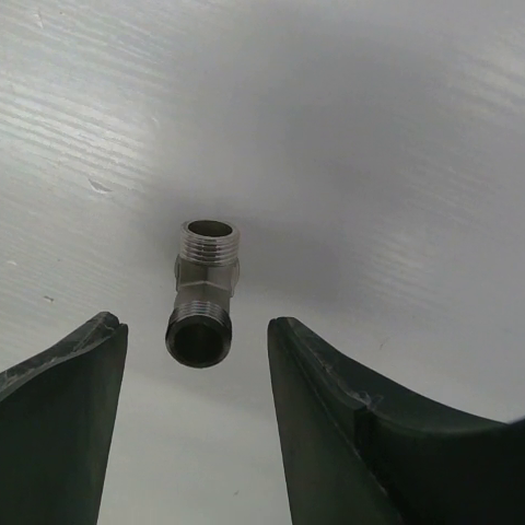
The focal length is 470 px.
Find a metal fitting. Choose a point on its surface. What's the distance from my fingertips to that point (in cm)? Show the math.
Where the fingertips would meet: at (195, 318), depth ~ 14.9 cm
Metal fitting: at (198, 336), depth ~ 14.2 cm
Forward = object depth - fingertip depth = 14.2 - 14.9 = -0.7 cm
Right of the fingertips ~ 0.1 cm
Down from the fingertips ~ 0.5 cm
Total distance = sqrt(forward**2 + right**2 + down**2) = sqrt((-0.7)**2 + 0.1**2 + 0.5**2) = 0.9 cm
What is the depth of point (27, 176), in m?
0.180
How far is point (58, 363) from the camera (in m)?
0.094
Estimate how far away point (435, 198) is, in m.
0.173
